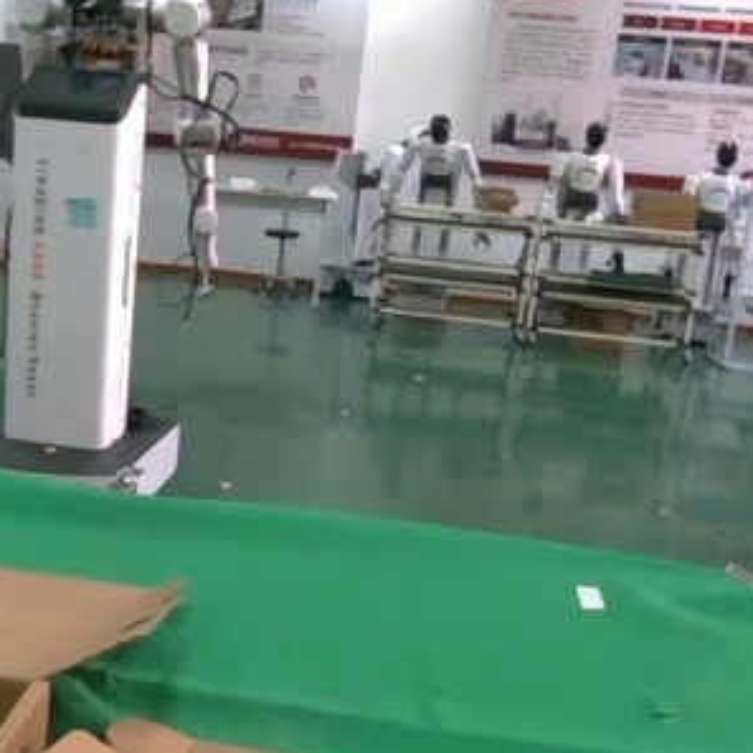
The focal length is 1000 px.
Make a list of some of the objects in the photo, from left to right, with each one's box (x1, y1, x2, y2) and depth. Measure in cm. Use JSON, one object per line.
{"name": "stool", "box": [256, 226, 302, 302], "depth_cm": 679.6}
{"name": "white humanoid robot", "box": [380, 114, 482, 256], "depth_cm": 634.5}
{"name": "white humanoid robot", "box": [540, 122, 626, 269], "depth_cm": 628.0}
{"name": "white humanoid robot", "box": [674, 142, 750, 309], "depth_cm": 600.3}

